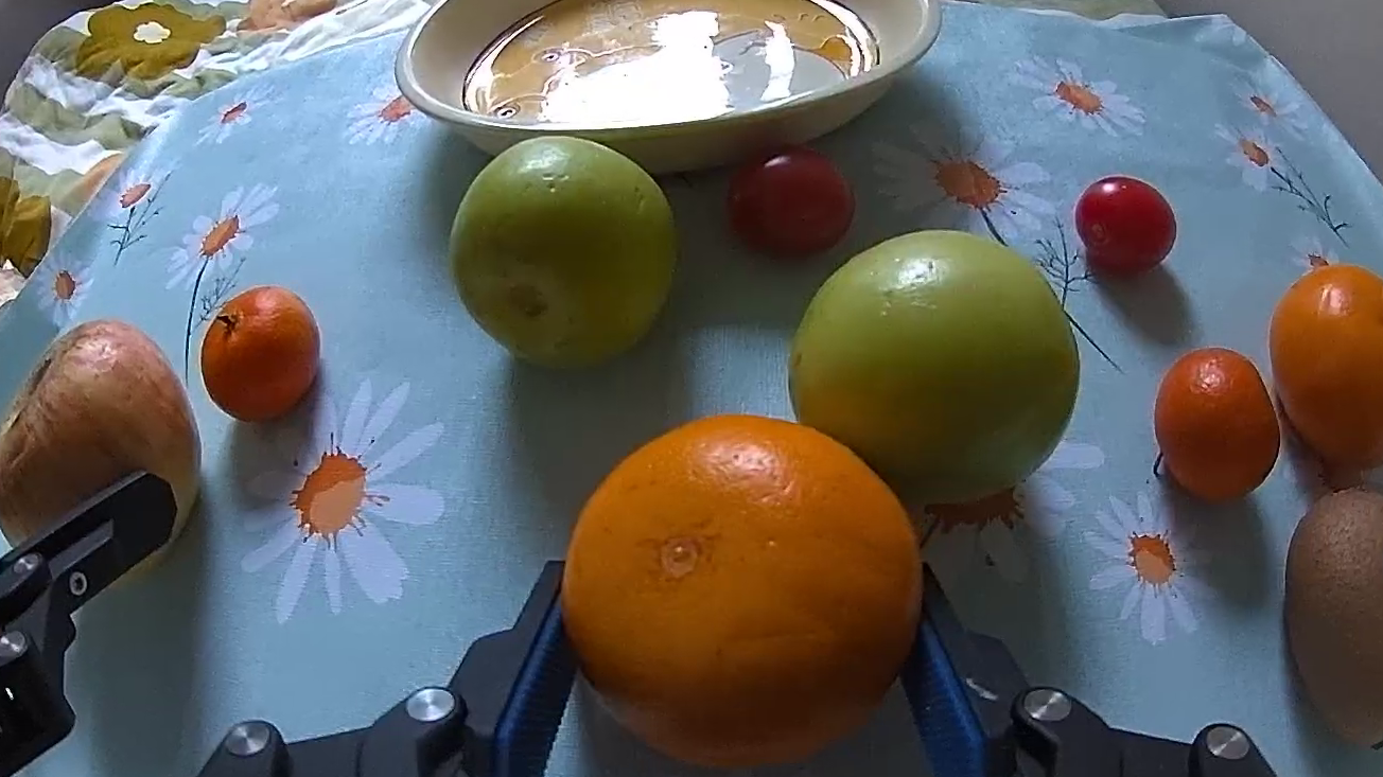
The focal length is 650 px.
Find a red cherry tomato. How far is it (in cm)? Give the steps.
Pixel: (792, 199)
Edges: (732, 226), (847, 183)
Span in the image = sqrt((847 - 732)**2 + (226 - 183)**2) = 123 px
Actual span ~ 3.2 cm
Distance = focal length * actual span / span in the image = 650 * 3.2 / 123 = 16.9 cm
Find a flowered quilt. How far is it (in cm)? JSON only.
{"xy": [262, 3], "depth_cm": 78.0}
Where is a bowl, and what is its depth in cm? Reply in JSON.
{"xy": [686, 41], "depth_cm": 22.9}
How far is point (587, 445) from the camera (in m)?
0.147
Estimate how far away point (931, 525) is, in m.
0.135
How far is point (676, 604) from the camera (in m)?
0.086
